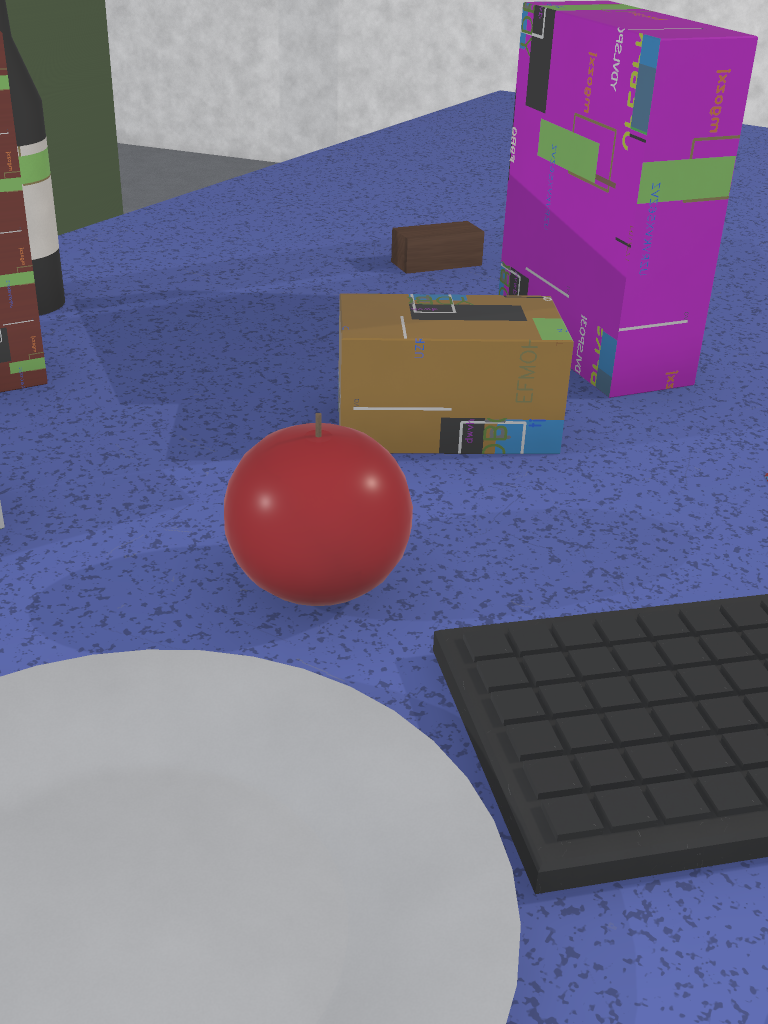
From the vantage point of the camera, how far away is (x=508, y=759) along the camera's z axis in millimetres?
404

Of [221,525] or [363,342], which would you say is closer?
[221,525]

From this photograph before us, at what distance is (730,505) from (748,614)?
0.126m

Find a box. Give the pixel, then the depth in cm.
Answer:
(454,372), 60.8 cm

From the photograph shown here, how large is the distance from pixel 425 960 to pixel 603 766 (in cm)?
10.1

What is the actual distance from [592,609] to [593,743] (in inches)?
4.33

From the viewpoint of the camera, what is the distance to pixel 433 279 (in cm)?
88.5

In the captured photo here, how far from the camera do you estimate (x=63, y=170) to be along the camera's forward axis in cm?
259.3

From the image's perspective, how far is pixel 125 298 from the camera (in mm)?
829

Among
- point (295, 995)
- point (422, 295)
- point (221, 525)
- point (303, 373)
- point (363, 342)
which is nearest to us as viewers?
point (295, 995)

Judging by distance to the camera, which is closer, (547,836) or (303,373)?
(547,836)

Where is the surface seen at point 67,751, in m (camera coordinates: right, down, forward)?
(-0.114, 0.086, 0.409)

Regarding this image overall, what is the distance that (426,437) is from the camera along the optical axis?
62.7 cm

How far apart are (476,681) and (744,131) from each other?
115.8cm

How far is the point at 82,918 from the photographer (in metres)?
0.351

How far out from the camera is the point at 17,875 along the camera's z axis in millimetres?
365

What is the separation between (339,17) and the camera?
3555 mm

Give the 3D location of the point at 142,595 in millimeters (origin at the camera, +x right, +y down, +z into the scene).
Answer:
(-107, 37, 507)
